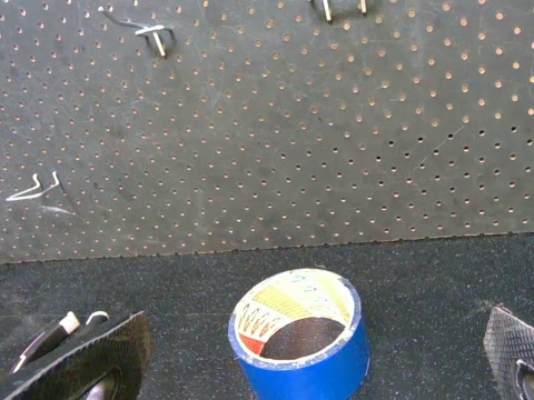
Point to a blue tape roll. Not visible? Then just say skip.
297,372
